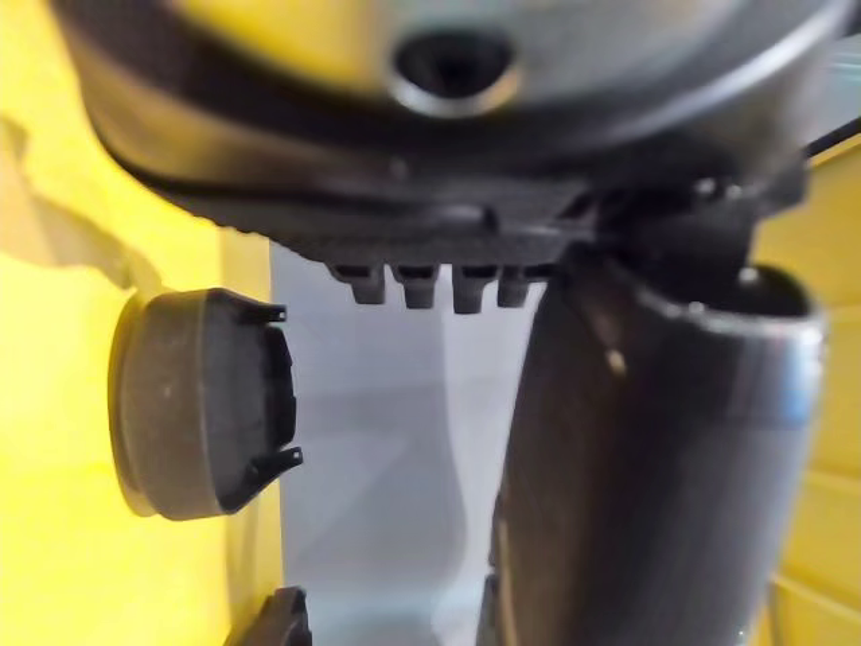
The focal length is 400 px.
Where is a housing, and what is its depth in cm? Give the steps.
Location: (203, 403)
Opposite edges: (188, 291), (214, 515)
Size in pixels = √((214 − 188)² + (515 − 291)²) = 226 px
Real size ≈ 13.2 cm
Depth = focal length × real size / size in pixels = 400 × 13.2 / 226 = 23.4 cm
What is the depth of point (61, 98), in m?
0.169
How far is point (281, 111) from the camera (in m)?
0.041
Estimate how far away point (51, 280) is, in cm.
16.3
